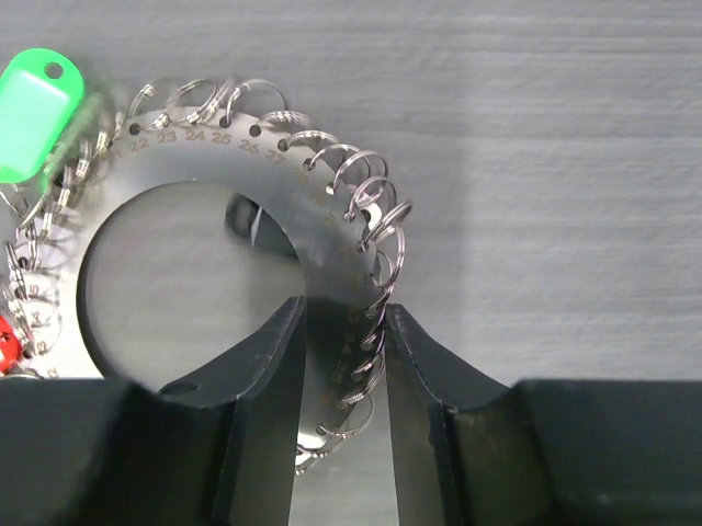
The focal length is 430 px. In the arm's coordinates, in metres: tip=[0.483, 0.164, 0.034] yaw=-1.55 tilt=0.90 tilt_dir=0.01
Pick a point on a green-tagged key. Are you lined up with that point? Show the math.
Green-tagged key: at (42, 87)
Where the gripper would land if lowered vertically: (344, 314)
Gap right in the picture ≈ -0.104 m
Gap up in the picture ≈ 0.077 m
Picture right, in the arm's axes = (cos(yaw), sin(yaw)) = (cos(-1.55), sin(-1.55)) = (0.021, -1.000)
Picture up, in the arm's axes = (-sin(yaw), cos(yaw)) = (1.000, 0.021)
Move = gap right × picture right + gap up × picture up = -0.104 × (0.021, -1.000) + 0.077 × (1.000, 0.021) = (0.075, 0.106) m
Goal = tip + move = (0.483, 0.164) + (0.075, 0.106) = (0.558, 0.270) m
Distance to move = √(0.075² + 0.106²) = 0.130 m
Lined up (within 0.02 m)? 0.130 ≥ 0.02, so no
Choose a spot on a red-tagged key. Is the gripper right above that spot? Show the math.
Red-tagged key: at (11, 350)
Where the gripper would land if lowered vertically: (344, 314)
Gap right in the picture ≈ -0.119 m
Gap up in the picture ≈ -0.015 m
Picture right, in the arm's axes = (cos(yaw), sin(yaw)) = (cos(-1.55), sin(-1.55)) = (0.021, -1.000)
Picture up, in the arm's axes = (-sin(yaw), cos(yaw)) = (1.000, 0.021)
Move = gap right × picture right + gap up × picture up = -0.119 × (0.021, -1.000) + (-0.015) × (1.000, 0.021) = (-0.017, 0.119) m
Goal = tip + move = (0.483, 0.164) + (-0.017, 0.119) = (0.466, 0.283) m
Distance to move = √((-0.017)² + 0.119²) = 0.120 m
Lined up (within 0.02 m)? 0.120 ≥ 0.02, so no
